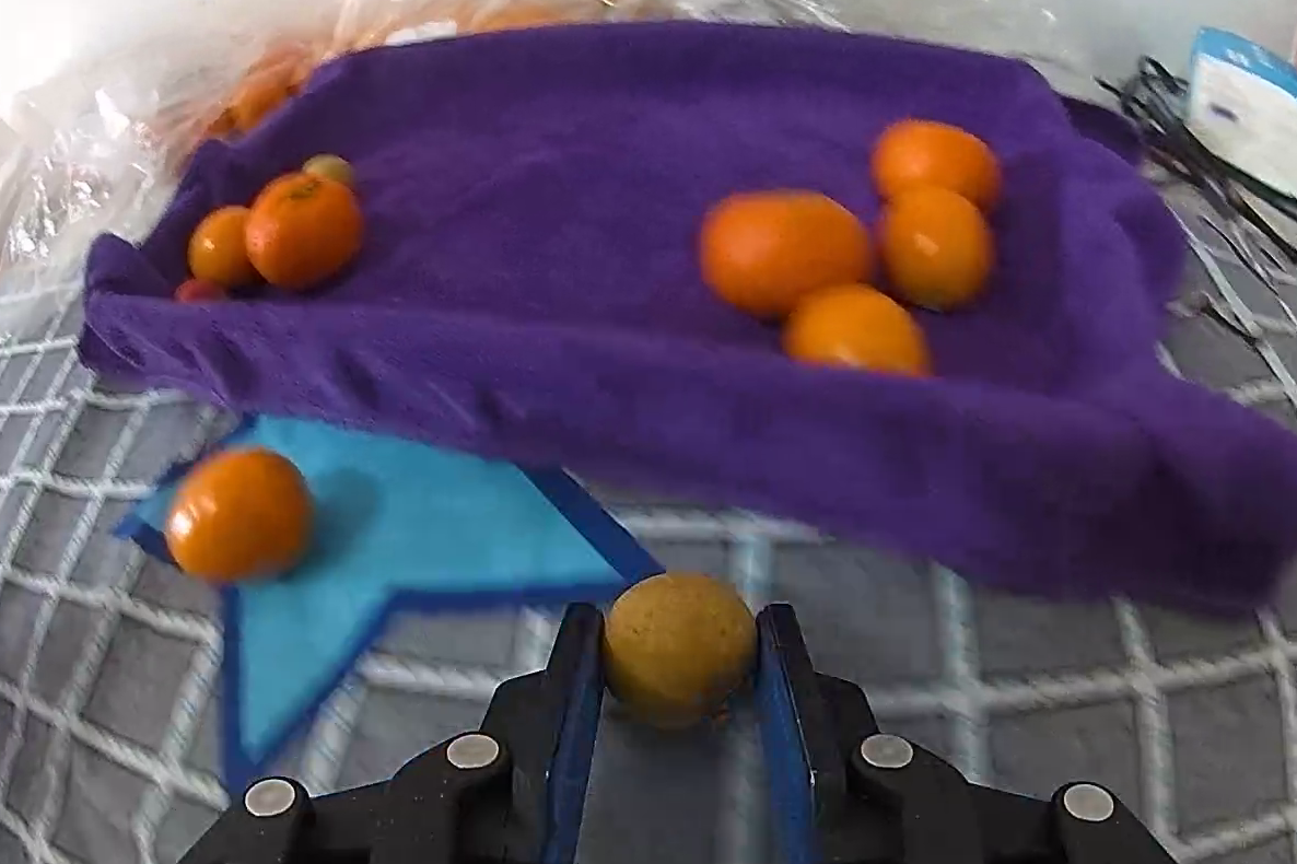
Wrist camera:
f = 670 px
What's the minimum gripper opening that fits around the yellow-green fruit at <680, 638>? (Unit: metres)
0.024 m
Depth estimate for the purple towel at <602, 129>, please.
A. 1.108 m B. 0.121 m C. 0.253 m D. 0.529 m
C. 0.253 m
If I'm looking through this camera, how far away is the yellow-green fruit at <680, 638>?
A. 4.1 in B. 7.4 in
A. 4.1 in
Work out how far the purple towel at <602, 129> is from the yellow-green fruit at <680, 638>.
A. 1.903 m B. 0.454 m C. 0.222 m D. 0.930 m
C. 0.222 m
